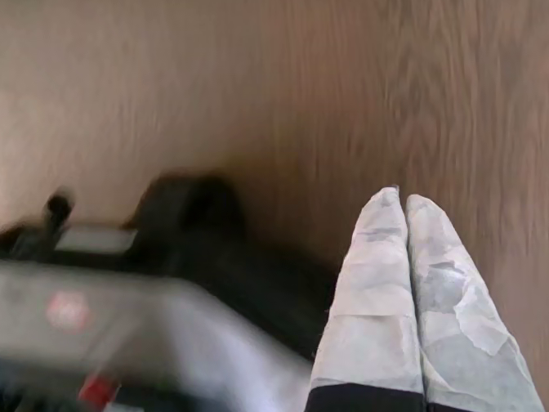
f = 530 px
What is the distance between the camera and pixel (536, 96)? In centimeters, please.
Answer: 46.3 cm
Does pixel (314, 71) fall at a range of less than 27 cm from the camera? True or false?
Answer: false
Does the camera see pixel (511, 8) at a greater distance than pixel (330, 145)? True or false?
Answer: false
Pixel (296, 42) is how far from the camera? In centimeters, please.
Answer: 52.8 cm
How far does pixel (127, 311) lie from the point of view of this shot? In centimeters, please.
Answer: 43.9 cm
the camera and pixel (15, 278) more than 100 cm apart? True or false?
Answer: false
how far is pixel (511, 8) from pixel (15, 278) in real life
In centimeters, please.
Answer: 47.9 cm
